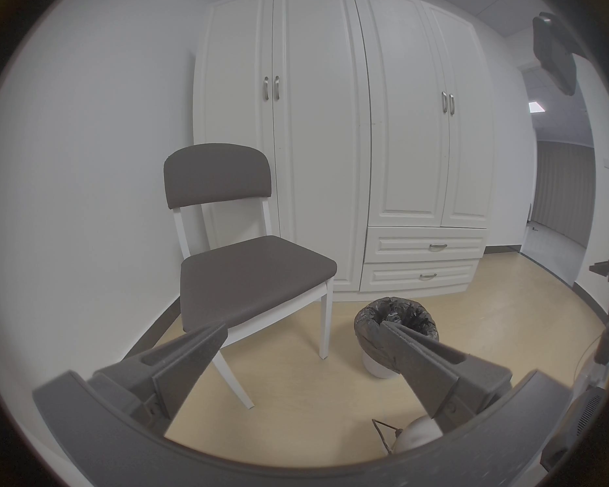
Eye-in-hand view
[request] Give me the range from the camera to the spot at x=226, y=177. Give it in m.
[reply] That's 0.532 meters.
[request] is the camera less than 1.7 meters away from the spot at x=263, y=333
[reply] Yes.
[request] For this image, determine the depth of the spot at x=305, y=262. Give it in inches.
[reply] Maybe 18.2 inches.
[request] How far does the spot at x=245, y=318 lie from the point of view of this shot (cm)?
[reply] 29.1 centimeters, roughly.
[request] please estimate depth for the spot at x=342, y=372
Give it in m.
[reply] The depth is 0.537 meters.
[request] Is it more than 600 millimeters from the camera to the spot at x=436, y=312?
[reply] Yes.
